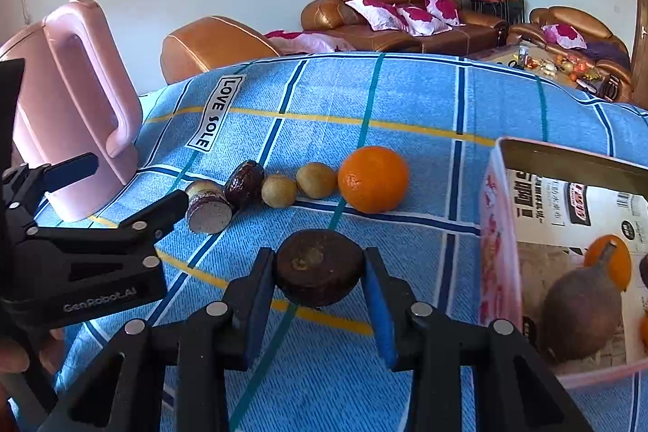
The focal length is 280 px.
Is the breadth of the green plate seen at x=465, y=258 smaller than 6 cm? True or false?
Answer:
Green plate not found.
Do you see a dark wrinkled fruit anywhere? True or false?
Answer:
True.
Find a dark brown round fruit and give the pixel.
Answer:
x=320, y=270
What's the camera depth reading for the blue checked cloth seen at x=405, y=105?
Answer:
22.3 cm.
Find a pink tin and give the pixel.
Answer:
x=498, y=233
